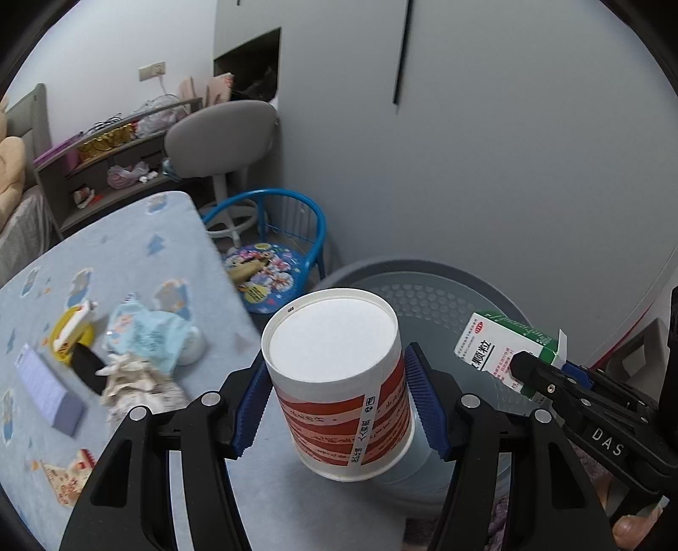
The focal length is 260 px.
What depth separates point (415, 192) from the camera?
1.463ft

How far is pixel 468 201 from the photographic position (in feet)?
1.201

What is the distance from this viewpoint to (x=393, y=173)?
467mm

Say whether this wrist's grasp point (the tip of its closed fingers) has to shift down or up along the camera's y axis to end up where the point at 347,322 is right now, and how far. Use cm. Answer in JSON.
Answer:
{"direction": "up", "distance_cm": 2.2}

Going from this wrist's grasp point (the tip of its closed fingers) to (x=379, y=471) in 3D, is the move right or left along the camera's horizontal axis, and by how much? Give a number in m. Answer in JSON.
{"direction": "right", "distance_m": 0.020}

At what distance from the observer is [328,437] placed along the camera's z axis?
0.094 metres

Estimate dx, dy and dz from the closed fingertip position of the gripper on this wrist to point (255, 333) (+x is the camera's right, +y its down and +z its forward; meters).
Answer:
(-0.080, 0.006, 0.102)

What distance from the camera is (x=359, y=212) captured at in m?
0.598

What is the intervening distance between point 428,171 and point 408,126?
0.092m

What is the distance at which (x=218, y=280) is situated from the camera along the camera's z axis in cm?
27.3

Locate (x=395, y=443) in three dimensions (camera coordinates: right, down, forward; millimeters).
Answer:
(26, 73, 107)

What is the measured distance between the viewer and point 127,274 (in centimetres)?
26.6

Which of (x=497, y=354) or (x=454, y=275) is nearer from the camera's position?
(x=497, y=354)

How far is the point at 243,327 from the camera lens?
0.769 ft

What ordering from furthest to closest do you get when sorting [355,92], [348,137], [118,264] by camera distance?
[348,137]
[355,92]
[118,264]

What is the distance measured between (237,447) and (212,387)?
0.505ft

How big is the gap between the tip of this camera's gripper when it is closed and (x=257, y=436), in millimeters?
104

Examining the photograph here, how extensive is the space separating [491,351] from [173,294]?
0.314 m

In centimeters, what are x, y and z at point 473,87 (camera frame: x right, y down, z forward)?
(19.5, -29.9, 26.0)

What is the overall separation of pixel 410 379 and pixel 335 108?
610 mm

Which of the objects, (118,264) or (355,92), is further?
(355,92)

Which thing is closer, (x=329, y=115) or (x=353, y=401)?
(x=353, y=401)

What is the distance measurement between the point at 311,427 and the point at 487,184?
393 millimetres

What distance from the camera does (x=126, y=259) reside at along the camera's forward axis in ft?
0.934

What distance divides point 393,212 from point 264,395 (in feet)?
1.588

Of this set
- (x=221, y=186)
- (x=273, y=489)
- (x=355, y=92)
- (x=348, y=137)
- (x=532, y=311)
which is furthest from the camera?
(x=221, y=186)

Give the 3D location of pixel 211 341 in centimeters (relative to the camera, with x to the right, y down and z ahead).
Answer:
(-12.1, 4.8, 21.9)
